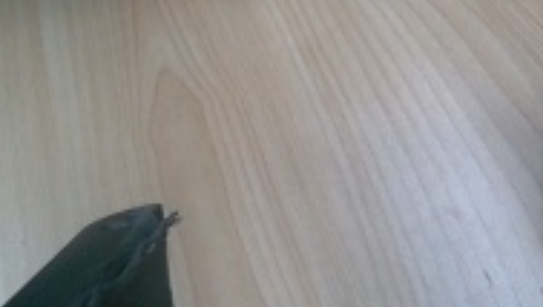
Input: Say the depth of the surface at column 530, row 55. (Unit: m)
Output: 0.24m
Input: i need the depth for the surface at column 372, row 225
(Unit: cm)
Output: 21cm
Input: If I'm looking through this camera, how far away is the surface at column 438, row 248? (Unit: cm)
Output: 20cm
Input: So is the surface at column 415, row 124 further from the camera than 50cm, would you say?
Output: No
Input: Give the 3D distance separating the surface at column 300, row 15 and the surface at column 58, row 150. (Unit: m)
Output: 0.11m
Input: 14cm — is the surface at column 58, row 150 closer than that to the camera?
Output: No
